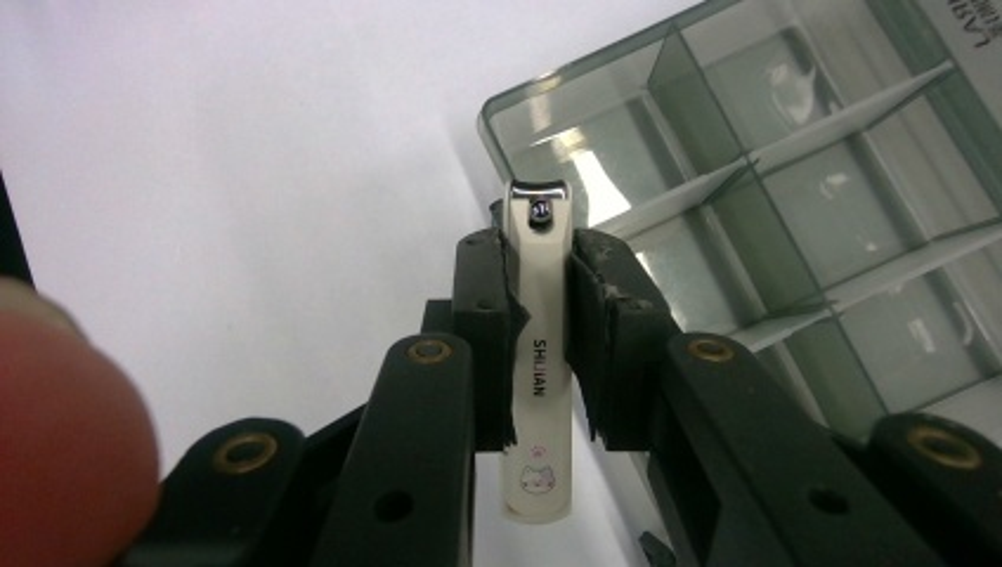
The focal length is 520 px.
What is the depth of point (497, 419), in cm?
8.2
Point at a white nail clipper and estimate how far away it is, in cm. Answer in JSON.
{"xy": [537, 204], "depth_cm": 9.7}
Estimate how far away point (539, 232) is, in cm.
9.8
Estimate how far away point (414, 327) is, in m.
0.19
